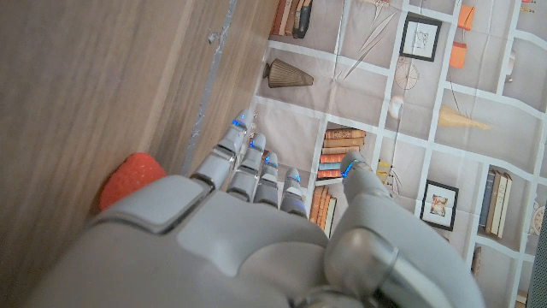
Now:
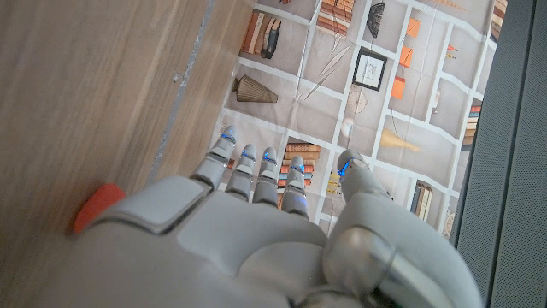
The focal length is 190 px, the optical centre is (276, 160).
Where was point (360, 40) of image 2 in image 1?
[406, 5]
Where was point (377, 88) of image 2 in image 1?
[431, 58]
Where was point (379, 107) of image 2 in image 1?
[435, 80]
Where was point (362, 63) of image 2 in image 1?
[411, 31]
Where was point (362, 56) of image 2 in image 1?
[410, 23]
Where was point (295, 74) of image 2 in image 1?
[331, 52]
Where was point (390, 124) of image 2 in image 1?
[449, 100]
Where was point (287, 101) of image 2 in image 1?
[324, 82]
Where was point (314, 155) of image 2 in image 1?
[357, 141]
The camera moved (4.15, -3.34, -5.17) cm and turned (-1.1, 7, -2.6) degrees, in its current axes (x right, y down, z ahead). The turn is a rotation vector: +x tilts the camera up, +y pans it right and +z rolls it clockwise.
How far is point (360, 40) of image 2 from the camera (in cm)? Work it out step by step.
Same point in image 1: (406, 5)
Lens distortion: small, but non-square pixels can throw off triangulation
Depth by eye ≈ 60.4 cm
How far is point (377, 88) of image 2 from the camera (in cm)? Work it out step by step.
Same point in image 1: (431, 58)
Lens distortion: small, but non-square pixels can throw off triangulation
Depth by eye ≈ 61.2 cm
